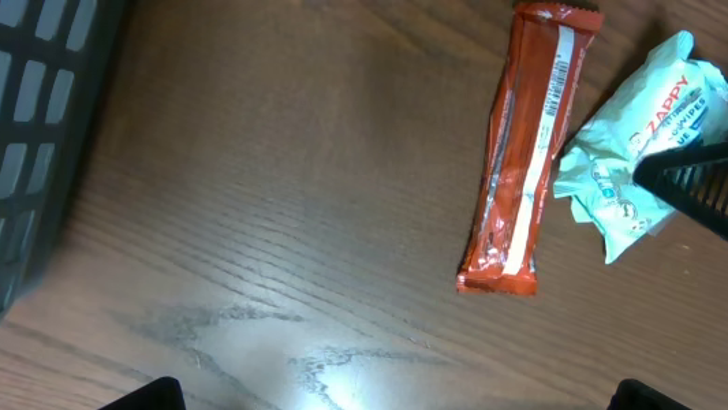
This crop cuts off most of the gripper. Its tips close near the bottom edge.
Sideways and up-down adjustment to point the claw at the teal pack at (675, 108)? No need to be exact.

16 cm right / 3 cm up

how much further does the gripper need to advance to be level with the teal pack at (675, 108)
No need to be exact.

19 cm

